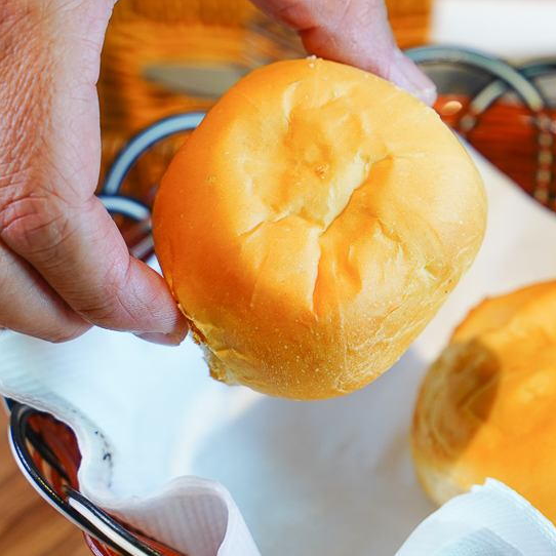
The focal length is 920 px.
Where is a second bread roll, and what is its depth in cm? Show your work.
Pixel: (316, 228)
Edges: (230, 382), (393, 86)
Size in pixels = √((393 - 230)² + (382 - 86)²) = 338 px
Actual size ≈ 7.5 cm
Distance = focal length · actual size / size in pixels = 920 · 7.5 / 338 = 20.4 cm
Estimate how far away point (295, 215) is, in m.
0.208
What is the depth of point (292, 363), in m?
0.201
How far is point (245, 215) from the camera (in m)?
0.203
